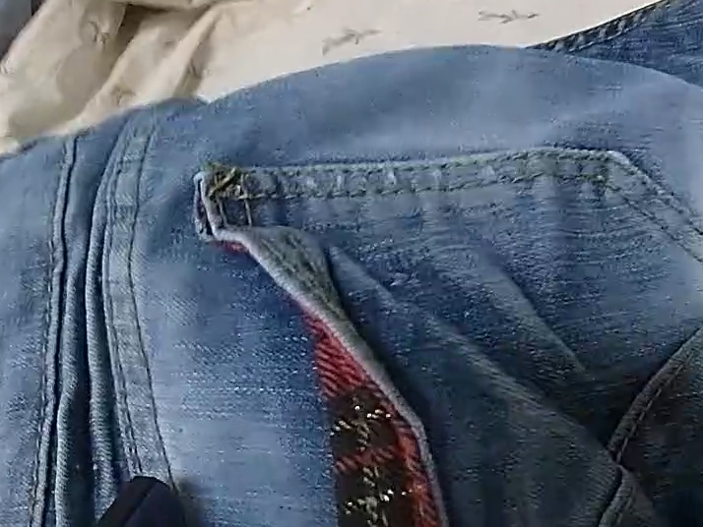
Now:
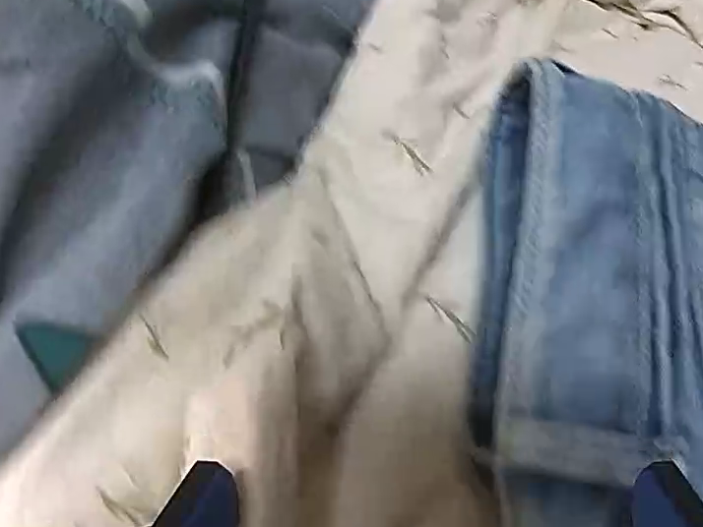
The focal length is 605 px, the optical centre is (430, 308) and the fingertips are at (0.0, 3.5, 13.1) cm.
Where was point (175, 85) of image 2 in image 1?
out of view
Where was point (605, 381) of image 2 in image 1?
out of view
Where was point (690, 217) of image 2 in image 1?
[110, 278]
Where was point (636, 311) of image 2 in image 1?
[30, 446]
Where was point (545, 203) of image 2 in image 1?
out of view
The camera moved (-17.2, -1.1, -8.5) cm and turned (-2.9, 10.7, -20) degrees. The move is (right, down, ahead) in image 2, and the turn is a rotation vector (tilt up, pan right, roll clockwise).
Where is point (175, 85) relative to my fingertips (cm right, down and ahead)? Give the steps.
Match in image 1: out of view, so can't triangulate
Depth ~ 15.6 cm
Right of the camera ~ -7.4 cm
Down from the camera ~ -6.5 cm
Offset = (right, down, depth) - fingertips = (-7.4, -6.5, 15.6) - (0.0, 3.5, 13.1) = (-7.4, -10.0, 2.5) cm
If I closed now, would that point be between the fingertips? no
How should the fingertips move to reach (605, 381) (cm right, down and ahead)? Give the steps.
Match in image 1: out of view, so can't triangulate
Depth ~ 16.2 cm
Right of the camera = (x - centre x) * depth / focal length = (605 - 430) * 16.2 / 605 = 4.7 cm
Down from the camera = (y - centre y) * depth / focal length = (381 - 308) * 16.2 / 605 = 2.0 cm
Offset = (right, down, depth) - fingertips = (4.7, 2.0, 16.2) - (0.0, 3.5, 13.1) = (4.7, -1.5, 3.1) cm
If I closed now, would that point be between the fingertips? no
